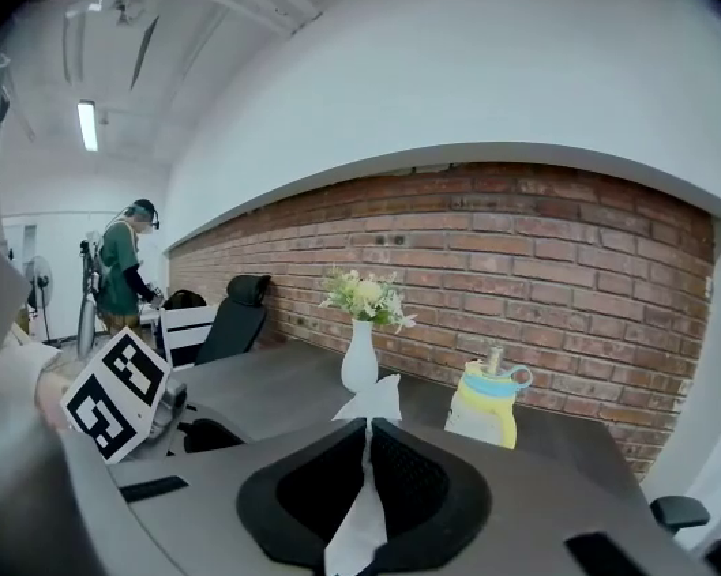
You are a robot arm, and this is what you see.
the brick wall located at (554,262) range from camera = 0.42 m
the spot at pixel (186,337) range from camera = 0.97 m
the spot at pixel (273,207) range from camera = 1.06 m
